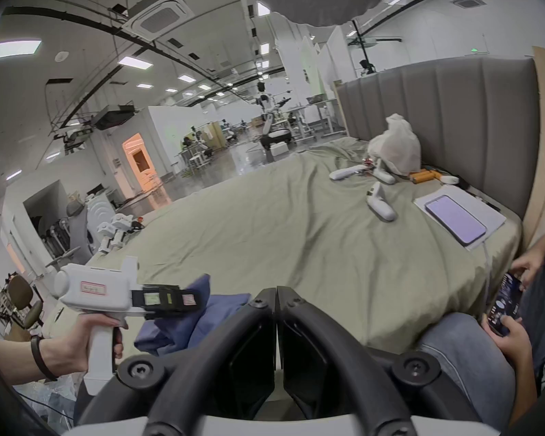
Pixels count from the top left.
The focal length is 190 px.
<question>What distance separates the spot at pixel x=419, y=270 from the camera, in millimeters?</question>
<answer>272 mm</answer>
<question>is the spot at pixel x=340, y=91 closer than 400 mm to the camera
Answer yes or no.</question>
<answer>no</answer>
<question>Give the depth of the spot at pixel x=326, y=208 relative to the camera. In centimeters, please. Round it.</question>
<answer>55 cm</answer>
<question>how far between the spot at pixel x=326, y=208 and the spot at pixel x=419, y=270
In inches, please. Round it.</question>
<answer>13 in</answer>
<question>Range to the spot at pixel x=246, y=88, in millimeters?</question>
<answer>5911 mm</answer>
